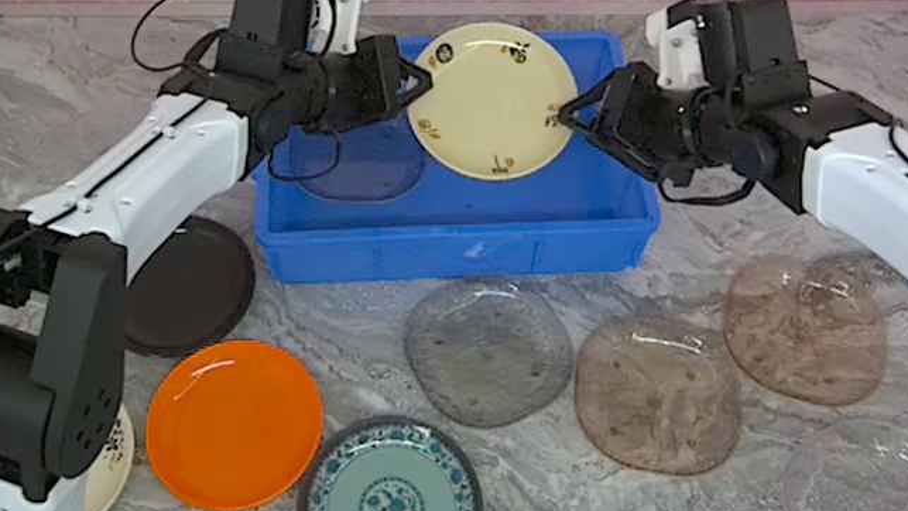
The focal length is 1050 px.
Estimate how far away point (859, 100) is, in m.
0.69
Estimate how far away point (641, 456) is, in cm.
89.7
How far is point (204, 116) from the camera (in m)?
0.69
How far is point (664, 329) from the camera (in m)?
0.97
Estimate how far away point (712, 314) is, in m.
0.98
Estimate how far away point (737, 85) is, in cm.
72.4
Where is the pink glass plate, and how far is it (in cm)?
(798, 331), 97.6 cm
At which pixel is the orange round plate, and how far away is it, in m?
(250, 432), 0.896 m
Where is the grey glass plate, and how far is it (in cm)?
(489, 352), 96.1 cm
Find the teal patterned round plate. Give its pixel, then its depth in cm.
(391, 510), 86.6 cm
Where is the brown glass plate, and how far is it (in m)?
(658, 393), 0.936 m
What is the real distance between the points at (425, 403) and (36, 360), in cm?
46.0
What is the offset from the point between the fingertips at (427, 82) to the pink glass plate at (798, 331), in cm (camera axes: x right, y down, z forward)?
34.6, 23.0, 3.4
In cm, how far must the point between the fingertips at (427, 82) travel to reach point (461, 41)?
4.9
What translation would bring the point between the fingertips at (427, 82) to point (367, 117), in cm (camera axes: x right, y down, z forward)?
-5.1, 3.1, -9.0
